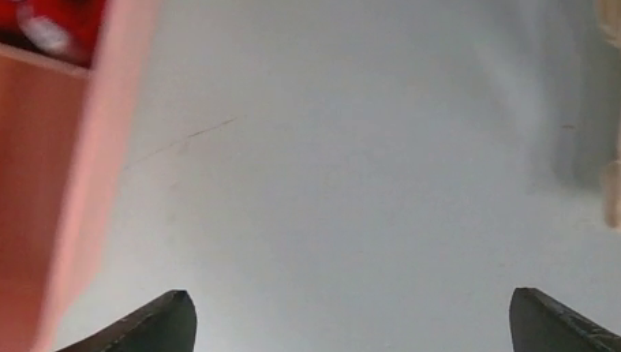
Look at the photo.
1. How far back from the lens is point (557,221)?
Around 0.300m.
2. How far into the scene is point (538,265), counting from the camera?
Around 0.302m.
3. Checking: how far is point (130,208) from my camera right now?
Around 0.289m.
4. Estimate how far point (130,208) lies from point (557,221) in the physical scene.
Around 0.217m.
